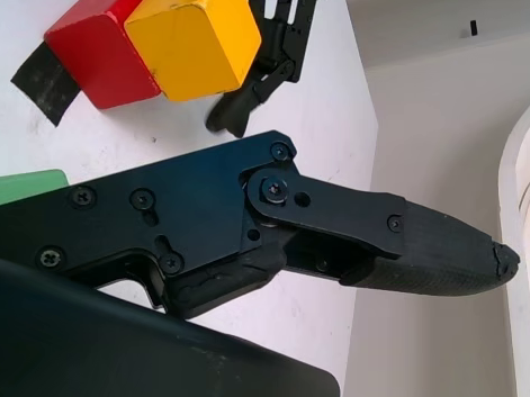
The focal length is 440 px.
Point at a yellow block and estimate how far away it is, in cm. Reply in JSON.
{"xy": [197, 41], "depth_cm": 21.7}
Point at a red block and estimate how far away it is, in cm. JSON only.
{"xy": [89, 41], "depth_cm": 22.6}
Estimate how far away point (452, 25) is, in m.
1.133
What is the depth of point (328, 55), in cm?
68.6
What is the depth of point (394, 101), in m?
1.035
